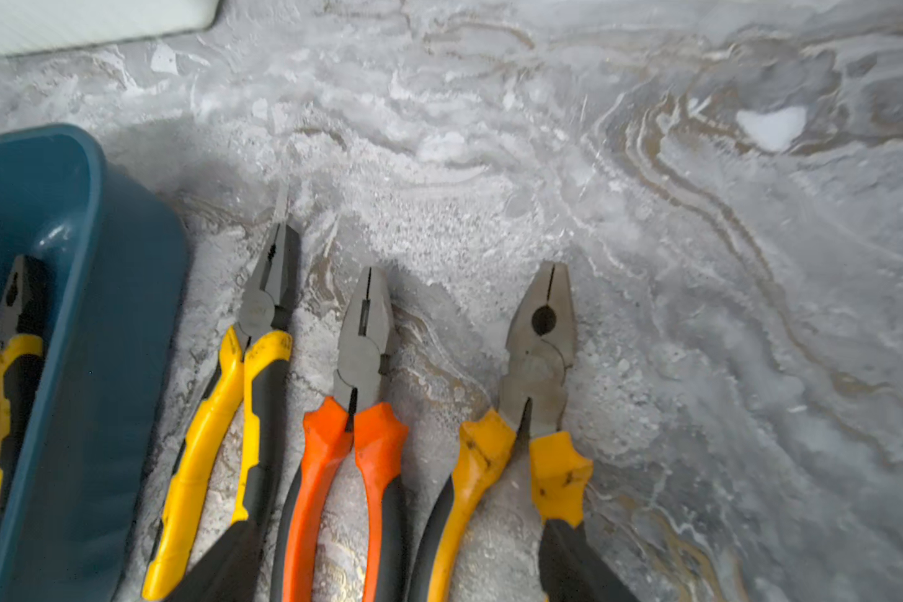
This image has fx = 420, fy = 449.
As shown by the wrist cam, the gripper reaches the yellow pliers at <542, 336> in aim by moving up.
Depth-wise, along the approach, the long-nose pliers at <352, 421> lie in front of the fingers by 7 centimeters.
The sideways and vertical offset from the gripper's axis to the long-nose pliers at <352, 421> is 2 centimeters to the left and 3 centimeters down.
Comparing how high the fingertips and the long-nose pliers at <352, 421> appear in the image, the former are lower.
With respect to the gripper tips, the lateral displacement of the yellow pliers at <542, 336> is 5 centimeters to the right.
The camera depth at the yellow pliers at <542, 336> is 15 centimeters.
